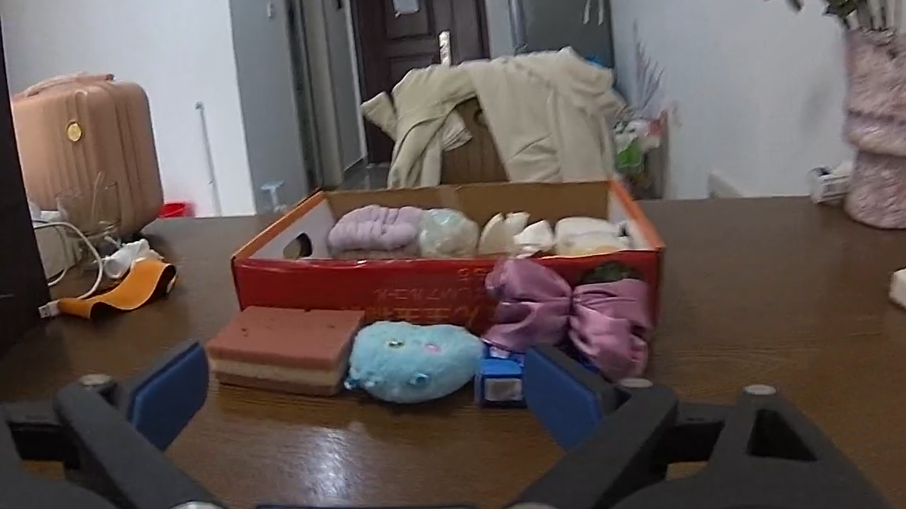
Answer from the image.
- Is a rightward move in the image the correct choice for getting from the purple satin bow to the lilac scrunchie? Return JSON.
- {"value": "no"}
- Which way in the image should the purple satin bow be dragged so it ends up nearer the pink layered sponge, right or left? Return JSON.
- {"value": "left"}
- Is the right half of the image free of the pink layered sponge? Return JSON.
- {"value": "yes"}
